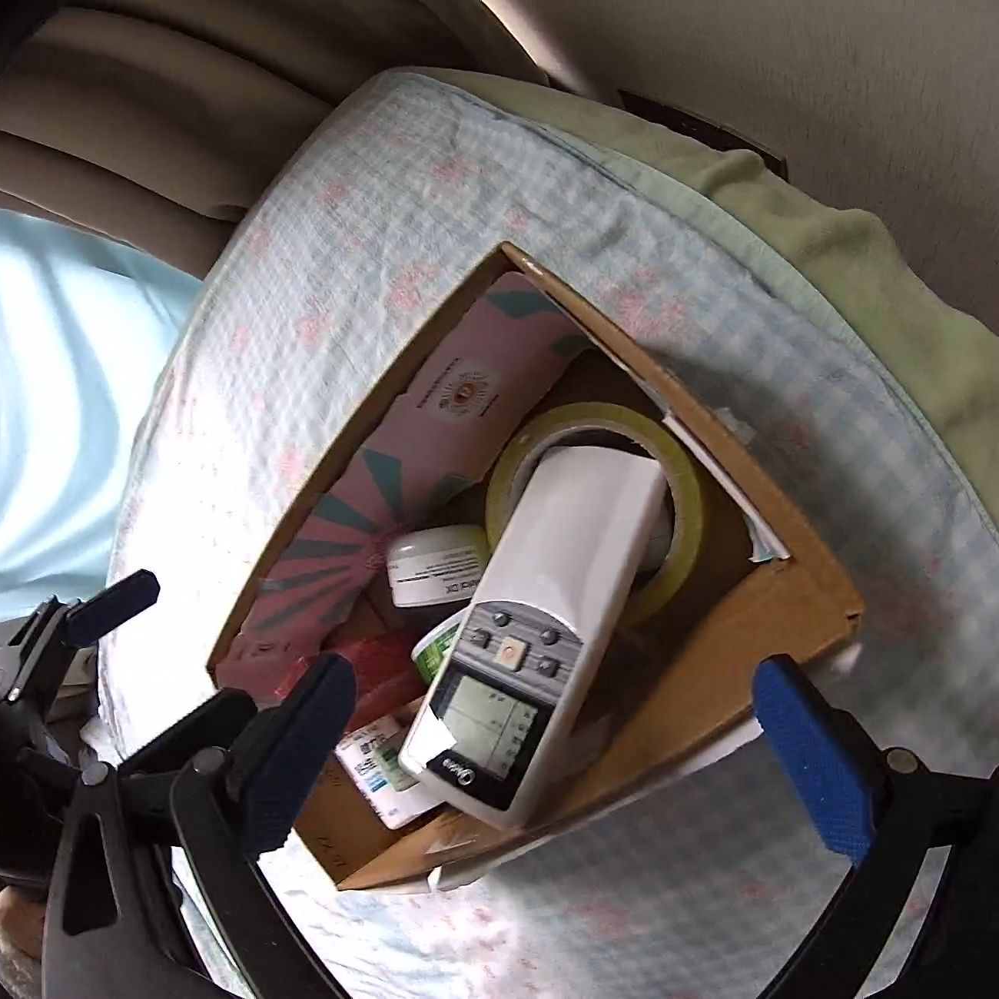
Query: If the black-and-white jar were moved halfway toward the yellow tape roll, would it then be left of the yellow tape roll in the camera's view?
[A] no
[B] yes
Result: [B]
Query: To check whether a tray fits between them, you run a ruler from the black-and-white jar toward the yellow tape roll. Which way in the picture does it point, left or right?
[A] left
[B] right
Result: [B]
Query: If air were blown at the cardboard box at (796, 615) from the outside inward toward the photo's middle, which way would the cardboard box at (796, 615) be pushed, left or right?
[A] right
[B] left
Result: [B]
